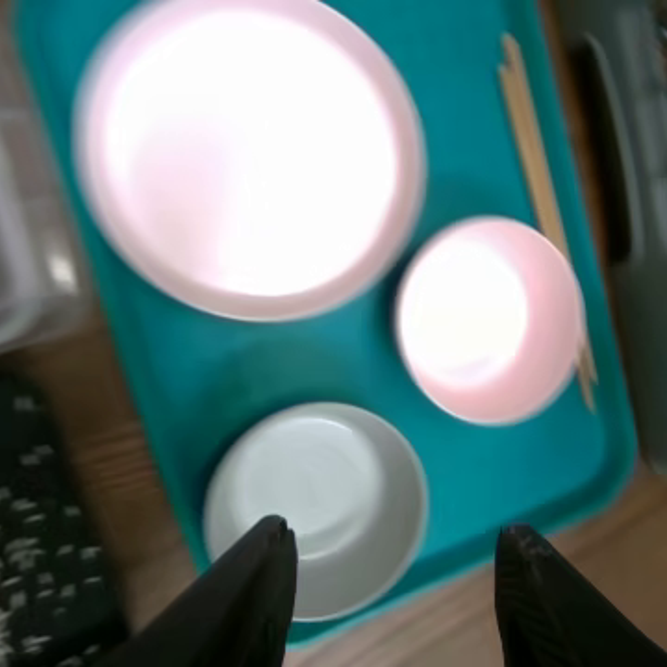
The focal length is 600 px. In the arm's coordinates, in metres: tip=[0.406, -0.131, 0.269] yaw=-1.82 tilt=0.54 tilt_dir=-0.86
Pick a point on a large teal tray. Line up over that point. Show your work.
Large teal tray: at (217, 371)
Spot straight below the gripper: (244, 379)
Error right in the image ≈ -0.015 m
Error up in the image ≈ 0.005 m
Image right, in the arm's axes = (cos(yaw), sin(yaw)) = (cos(-1.82), sin(-1.82)) = (-0.247, -0.969)
Image up, in the arm's axes = (-sin(yaw), cos(yaw)) = (0.969, -0.247)
Move = error right · image right + error up · image up = -0.015 · (-0.247, -0.969) + 0.005 · (0.969, -0.247) = (0.009, 0.013) m
Target = tip + move = (0.406, -0.131) + (0.009, 0.013) = (0.415, -0.118) m
Distance to move = √(0.009² + 0.013²) = 0.016 m
Lined up before moving (within 0.02 m)? 0.016 < 0.02, so yes
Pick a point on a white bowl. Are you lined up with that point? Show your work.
White bowl: at (251, 141)
Spot straight below the gripper: (244, 379)
Error right in the image ≈ 0.003 m
Error up in the image ≈ 0.139 m
Image right, in the arm's axes = (cos(yaw), sin(yaw)) = (cos(-1.82), sin(-1.82)) = (-0.247, -0.969)
Image up, in the arm's axes = (-sin(yaw), cos(yaw)) = (0.969, -0.247)
Move = error right · image right + error up · image up = 0.003 · (-0.247, -0.969) + 0.139 · (0.969, -0.247) = (0.134, -0.037) m
Target = tip + move = (0.406, -0.131) + (0.134, -0.037) = (0.540, -0.168) m
Distance to move = √(0.134² + (-0.037)²) = 0.139 m
Lined up (within 0.02 m)? 0.139 ≥ 0.02, so no
